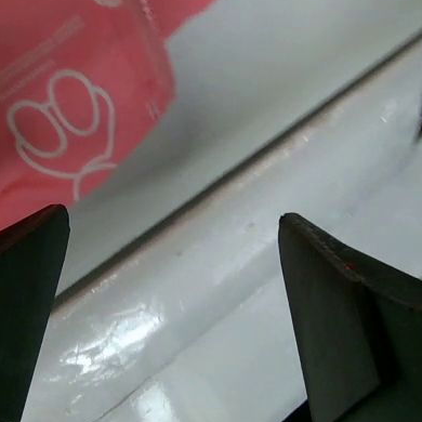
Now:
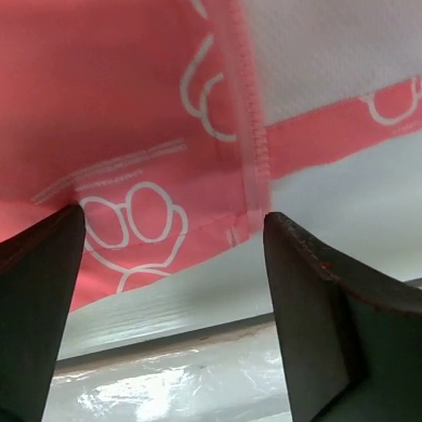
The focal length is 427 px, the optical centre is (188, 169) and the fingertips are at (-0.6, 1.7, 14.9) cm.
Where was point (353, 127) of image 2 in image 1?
out of view
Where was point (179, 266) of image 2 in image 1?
[121, 153]
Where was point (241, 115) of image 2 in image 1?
out of view
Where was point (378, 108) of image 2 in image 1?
out of view
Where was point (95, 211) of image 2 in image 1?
[25, 118]
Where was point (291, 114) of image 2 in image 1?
out of view
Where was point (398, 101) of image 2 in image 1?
out of view
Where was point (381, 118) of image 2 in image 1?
out of view
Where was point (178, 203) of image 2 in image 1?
[96, 84]
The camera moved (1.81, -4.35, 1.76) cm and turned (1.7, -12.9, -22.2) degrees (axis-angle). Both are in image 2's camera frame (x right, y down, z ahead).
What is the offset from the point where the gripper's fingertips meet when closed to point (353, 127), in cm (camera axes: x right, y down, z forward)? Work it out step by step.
Match in image 1: out of view, so can't triangulate
Estimated depth ≈ 13.9 cm
Right of the camera = (x − centre x) × depth ÷ focal length = (353 − 188) × 13.9 ÷ 427 = 5.4 cm
Down from the camera = (y − centre y) × depth ÷ focal length = (127 − 169) × 13.9 ÷ 427 = -1.4 cm
From the fingertips = (right, down, depth) − fingertips = (5.4, -1.4, 13.9) − (-0.6, 1.7, 14.9) = (6.0, -3.1, -1.0) cm
Between the fingers? no
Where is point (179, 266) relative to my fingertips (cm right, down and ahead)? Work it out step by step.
Match in image 1: (121, 153)
Lens distortion: small
Without the rotation = (121, 153) rotated by (-1.7, 12.9, 22.2) degrees = (224, 160)
Parallax in y = 160 − 266 = -106 px
Pixels from centre = 160 − 169 = -9 px
Depth = (focal length × move down − pixels from centre × move ahead) ÷ parallax = (427 × (-4.35) − (-9) × 1.76) ÷ (-106) = (-1857.45 − (-15.84)) ÷ (-106) = -1841.61 ÷ (-106) = 17.4 cm
Right of the camera = (x − centre x) × depth ÷ focal length = (179 − 188) × 17.4 ÷ 427 = -0.4 cm
Down from the camera = (y − centre y) × depth ÷ focal length = (266 − 169) × 17.4 ÷ 427 = 4.0 cm
From the fingertips = (right, down, depth) − fingertips = (-0.4, 4.0, 17.4) − (-0.6, 1.7, 14.9) = (0.2, 2.3, 2.5) cm
Between the fingers? no
